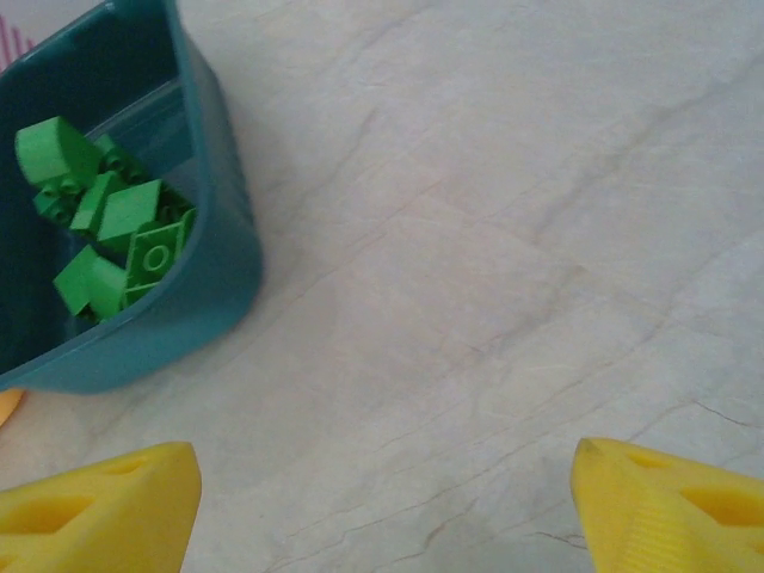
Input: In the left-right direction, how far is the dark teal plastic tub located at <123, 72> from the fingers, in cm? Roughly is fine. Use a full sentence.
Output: In the left-right direction, the dark teal plastic tub located at <123, 72> is displaced from the claw by 18cm left.
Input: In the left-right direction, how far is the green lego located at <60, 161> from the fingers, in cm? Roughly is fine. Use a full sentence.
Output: In the left-right direction, the green lego located at <60, 161> is displaced from the claw by 18cm left.
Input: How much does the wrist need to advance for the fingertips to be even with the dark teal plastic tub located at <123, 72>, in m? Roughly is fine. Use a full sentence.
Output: For the fingertips to be even with the dark teal plastic tub located at <123, 72>, the arm must advance 0.29m.
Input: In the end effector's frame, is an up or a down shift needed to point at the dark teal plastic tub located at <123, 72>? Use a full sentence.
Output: To aim directly at the dark teal plastic tub located at <123, 72>, the end effector must shift, in its own frame, up.
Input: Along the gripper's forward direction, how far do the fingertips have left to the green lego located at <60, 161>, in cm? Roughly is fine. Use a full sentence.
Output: The along-axis distance from the fingertips to the green lego located at <60, 161> works out to 20cm.
